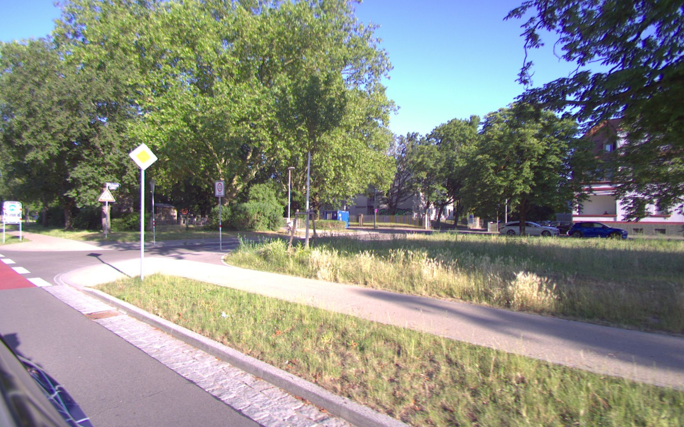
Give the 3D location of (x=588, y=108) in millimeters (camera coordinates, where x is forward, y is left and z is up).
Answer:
(7821, -5332, 2212)

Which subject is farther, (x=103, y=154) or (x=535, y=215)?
(x=535, y=215)

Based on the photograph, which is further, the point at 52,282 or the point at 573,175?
the point at 573,175

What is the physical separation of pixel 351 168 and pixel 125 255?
23.7 metres

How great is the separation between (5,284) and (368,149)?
32337mm

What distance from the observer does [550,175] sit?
1113 inches

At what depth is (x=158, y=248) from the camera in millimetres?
15861

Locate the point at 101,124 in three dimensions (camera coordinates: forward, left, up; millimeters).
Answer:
(19688, 13374, 4851)

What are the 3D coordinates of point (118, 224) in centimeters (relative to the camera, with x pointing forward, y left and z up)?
(2860, 1804, -85)

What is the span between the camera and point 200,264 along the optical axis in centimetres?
964

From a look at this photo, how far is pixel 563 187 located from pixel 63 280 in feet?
101

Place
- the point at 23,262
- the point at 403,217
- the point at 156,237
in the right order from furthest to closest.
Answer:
the point at 403,217
the point at 156,237
the point at 23,262

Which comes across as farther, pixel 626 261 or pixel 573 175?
pixel 573 175

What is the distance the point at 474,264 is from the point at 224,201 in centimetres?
2918

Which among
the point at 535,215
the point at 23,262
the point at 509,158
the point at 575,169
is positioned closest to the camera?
the point at 23,262

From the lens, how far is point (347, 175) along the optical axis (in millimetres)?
32454

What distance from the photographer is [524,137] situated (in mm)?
27541

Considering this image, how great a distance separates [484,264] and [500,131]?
81.2ft

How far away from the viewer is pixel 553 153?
27024mm

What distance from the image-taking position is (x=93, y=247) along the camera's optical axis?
51.2ft

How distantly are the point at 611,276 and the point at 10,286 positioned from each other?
37.4ft

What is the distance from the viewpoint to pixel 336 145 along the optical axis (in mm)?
29647

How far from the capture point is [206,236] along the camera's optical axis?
23.2m
